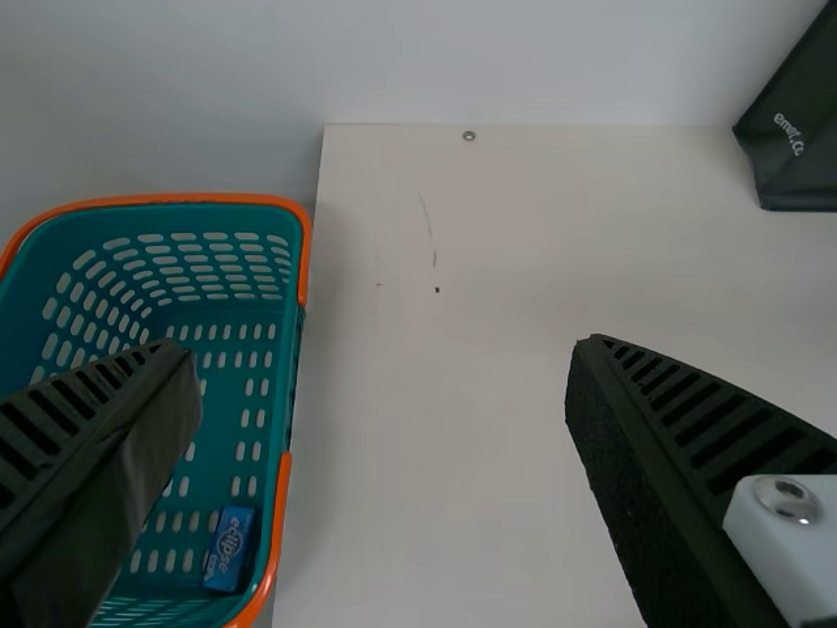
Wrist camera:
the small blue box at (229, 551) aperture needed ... 3.7 cm
